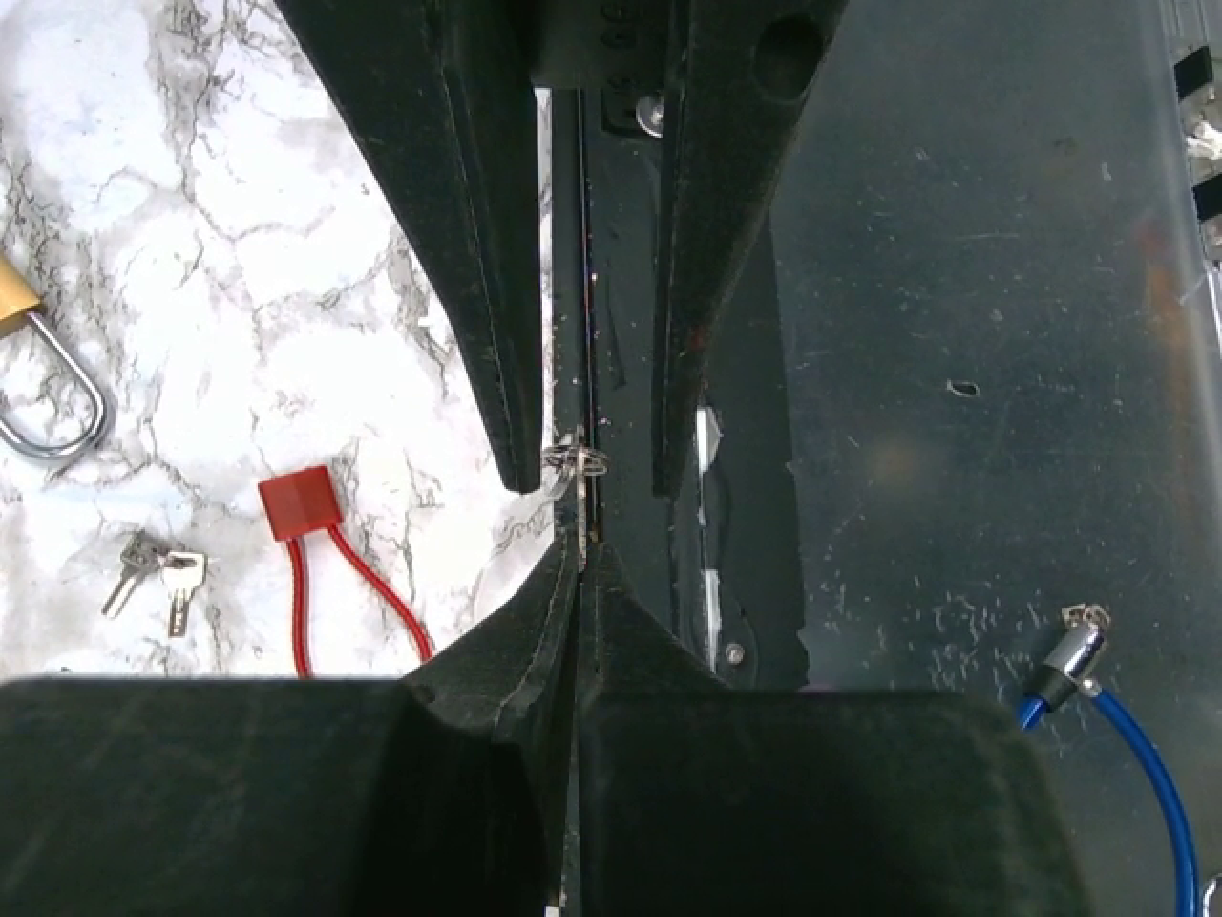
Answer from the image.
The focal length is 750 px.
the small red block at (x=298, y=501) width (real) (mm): 33
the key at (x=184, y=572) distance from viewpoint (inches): 14.3
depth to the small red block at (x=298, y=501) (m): 0.366
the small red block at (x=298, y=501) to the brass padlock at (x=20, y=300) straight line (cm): 16.1
